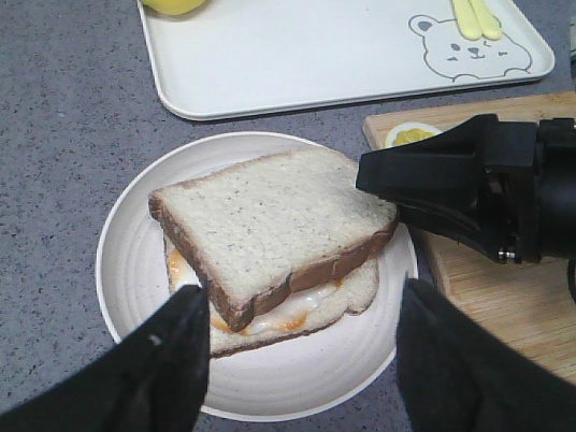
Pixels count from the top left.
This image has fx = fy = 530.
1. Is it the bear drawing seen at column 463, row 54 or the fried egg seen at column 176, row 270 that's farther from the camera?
bear drawing
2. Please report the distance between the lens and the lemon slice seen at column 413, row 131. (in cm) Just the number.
41.3
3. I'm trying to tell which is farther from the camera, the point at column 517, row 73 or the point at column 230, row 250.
point at column 517, row 73
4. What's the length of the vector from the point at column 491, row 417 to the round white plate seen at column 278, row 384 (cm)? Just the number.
24.8
